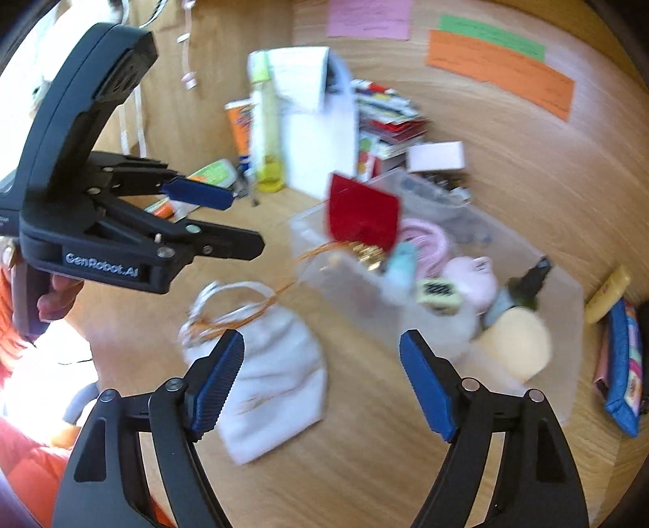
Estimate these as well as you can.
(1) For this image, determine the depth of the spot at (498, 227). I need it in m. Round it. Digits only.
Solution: 0.21
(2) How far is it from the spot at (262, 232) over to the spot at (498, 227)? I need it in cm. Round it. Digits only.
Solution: 27
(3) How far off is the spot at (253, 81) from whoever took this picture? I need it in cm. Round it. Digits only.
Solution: 25
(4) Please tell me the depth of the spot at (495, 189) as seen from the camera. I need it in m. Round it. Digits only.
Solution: 0.28
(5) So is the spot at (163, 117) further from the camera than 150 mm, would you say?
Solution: yes
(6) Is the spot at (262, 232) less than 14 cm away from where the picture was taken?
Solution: no
